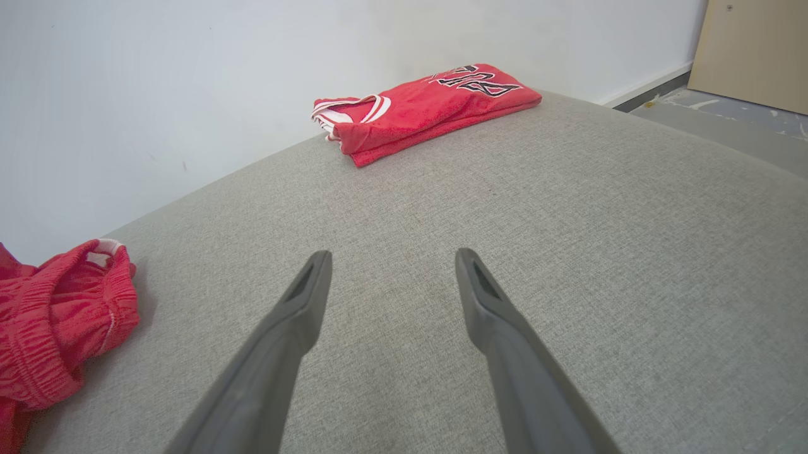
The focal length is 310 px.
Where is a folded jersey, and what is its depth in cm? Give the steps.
Position in the image: (423, 104)
Opposite edges: (328, 135), (532, 89)
Size in the image = √((532 - 328)² + (135 - 89)²) = 209 px
Actual size ≈ 20.9 cm
Depth = focal length × actual size / size in the image = 310 × 20.9 / 209 = 31.0 cm
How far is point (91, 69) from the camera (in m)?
0.425
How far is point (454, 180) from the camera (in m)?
0.244
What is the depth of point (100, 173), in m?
0.494
